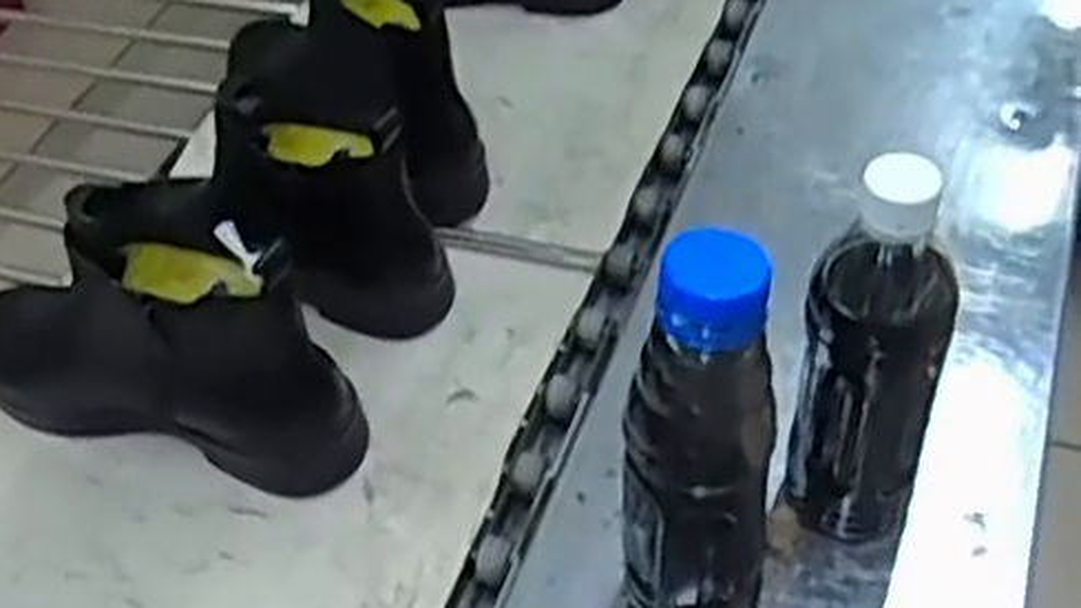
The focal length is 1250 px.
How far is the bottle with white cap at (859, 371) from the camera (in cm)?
55.1
